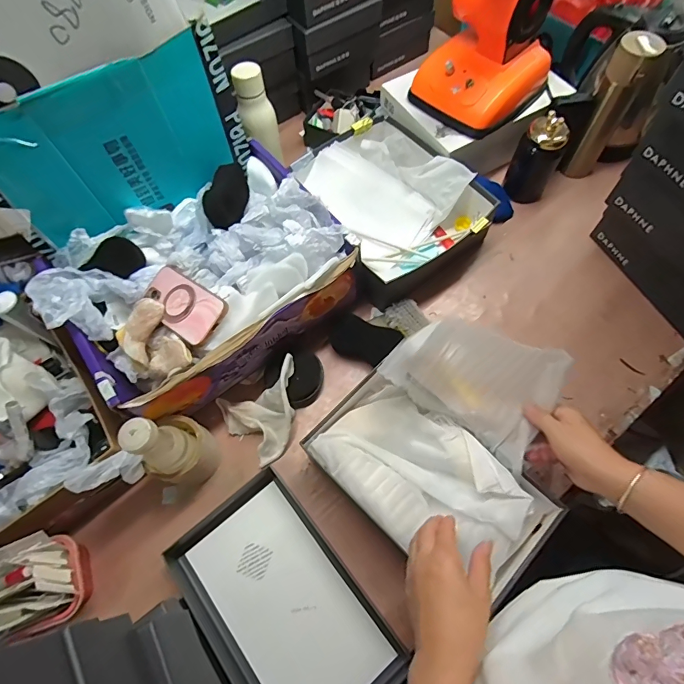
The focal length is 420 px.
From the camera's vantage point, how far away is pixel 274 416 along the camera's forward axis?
64.6 centimetres

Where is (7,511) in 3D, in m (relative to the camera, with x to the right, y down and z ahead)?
(-0.427, 0.216, 0.533)

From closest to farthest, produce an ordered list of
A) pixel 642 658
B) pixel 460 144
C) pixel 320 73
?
pixel 642 658
pixel 460 144
pixel 320 73

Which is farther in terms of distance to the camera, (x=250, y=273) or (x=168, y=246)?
(x=168, y=246)

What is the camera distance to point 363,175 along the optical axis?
2.581 ft

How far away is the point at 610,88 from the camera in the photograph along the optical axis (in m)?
0.680

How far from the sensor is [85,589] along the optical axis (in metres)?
0.554

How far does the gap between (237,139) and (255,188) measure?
8.0 cm

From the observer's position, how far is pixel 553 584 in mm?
433

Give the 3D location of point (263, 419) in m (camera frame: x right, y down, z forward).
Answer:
(-0.122, 0.119, 0.646)

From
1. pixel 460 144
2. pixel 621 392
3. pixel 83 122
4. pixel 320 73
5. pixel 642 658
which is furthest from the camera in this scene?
pixel 320 73

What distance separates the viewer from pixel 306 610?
1.817ft

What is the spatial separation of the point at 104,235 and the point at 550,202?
79.3 centimetres

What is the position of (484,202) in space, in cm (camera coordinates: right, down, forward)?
(24.7, -24.3, 72.5)

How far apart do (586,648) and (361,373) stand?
17.63 inches

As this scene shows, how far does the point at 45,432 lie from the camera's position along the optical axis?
0.609 meters

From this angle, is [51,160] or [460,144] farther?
[460,144]

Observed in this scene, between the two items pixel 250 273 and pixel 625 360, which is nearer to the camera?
pixel 250 273

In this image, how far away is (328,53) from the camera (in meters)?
0.838

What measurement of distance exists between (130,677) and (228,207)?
566mm

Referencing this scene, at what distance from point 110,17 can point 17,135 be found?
0.583ft

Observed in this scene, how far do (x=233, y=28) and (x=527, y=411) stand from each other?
88.0 centimetres

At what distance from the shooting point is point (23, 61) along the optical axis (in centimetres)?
46.1
